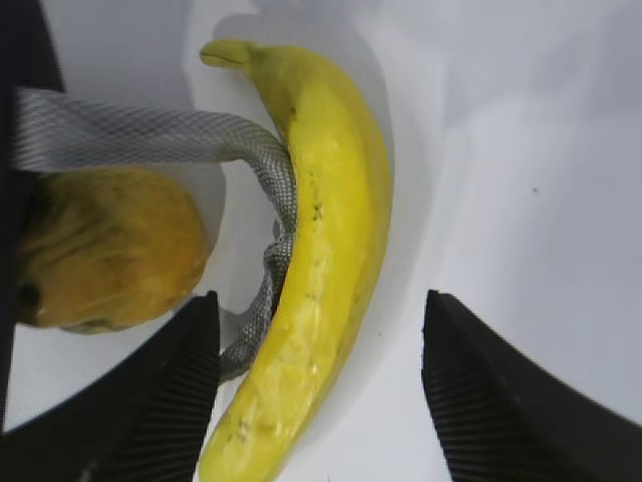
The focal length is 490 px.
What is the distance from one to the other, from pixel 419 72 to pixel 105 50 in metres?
0.170

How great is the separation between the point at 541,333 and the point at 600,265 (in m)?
0.039

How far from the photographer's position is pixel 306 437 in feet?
0.847

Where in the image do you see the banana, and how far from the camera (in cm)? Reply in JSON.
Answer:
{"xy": [326, 252], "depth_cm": 19.8}

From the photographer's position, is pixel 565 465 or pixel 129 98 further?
pixel 129 98

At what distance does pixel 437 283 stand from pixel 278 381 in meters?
0.086

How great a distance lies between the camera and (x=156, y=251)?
0.212 meters

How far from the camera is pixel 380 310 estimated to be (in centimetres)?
24.2

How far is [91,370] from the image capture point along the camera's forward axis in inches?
11.46

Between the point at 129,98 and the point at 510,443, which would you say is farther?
the point at 129,98

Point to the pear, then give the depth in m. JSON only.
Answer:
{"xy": [101, 246], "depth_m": 0.198}

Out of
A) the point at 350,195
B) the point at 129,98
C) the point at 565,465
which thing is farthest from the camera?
the point at 129,98

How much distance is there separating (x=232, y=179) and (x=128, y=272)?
7.5cm

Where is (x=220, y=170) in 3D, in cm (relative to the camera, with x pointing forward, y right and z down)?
(25.8, -5.4, -2.7)

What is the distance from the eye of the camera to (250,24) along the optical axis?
24.8cm

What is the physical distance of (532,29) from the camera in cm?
21.2

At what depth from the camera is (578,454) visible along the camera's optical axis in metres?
0.060

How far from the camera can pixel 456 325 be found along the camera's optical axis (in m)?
0.098

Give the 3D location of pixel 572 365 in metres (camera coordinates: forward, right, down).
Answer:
(0.221, 0.111, 0.063)
